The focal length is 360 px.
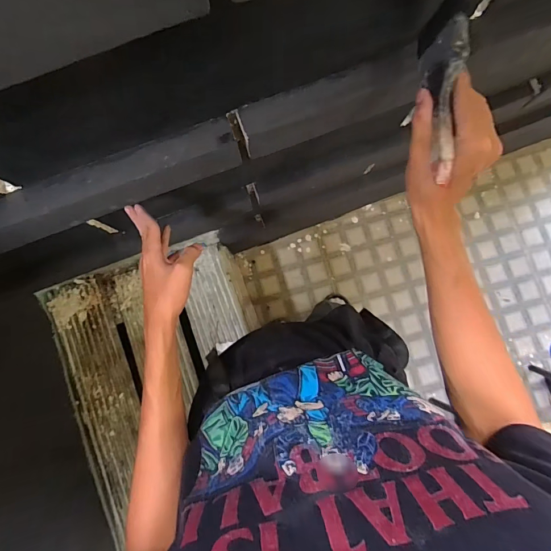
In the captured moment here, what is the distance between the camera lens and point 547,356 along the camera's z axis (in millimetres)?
1542

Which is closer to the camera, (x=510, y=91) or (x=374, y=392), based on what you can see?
(x=374, y=392)

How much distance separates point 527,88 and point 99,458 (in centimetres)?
125.5

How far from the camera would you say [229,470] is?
31.7cm

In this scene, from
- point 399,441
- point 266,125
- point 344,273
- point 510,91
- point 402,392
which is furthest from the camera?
point 344,273

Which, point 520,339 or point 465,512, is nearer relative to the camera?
point 465,512

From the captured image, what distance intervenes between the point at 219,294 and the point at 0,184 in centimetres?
60.1

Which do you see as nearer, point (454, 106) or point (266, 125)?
point (454, 106)

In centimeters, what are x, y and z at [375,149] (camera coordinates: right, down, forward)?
(20.3, -26.3, 73.0)

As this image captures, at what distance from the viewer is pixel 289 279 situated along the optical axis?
59.03 inches

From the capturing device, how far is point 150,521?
383mm

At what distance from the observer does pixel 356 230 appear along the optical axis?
1.511 meters

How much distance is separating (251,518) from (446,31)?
44.4 centimetres

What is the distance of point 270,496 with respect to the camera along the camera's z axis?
250 millimetres

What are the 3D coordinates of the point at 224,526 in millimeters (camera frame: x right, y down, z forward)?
(-33, 153, 238)

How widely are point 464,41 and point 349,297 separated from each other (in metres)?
1.217

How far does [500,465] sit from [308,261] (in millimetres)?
1253

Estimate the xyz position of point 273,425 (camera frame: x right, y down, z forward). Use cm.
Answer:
(-0.3, 12.0, 30.9)

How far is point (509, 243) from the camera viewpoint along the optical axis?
60.10 inches

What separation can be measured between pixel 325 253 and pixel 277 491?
1.294 meters

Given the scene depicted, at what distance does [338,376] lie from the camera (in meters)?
0.390

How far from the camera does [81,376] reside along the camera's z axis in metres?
0.914

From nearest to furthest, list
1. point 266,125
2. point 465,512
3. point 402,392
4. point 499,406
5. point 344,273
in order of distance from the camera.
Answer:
point 465,512 → point 402,392 → point 499,406 → point 266,125 → point 344,273
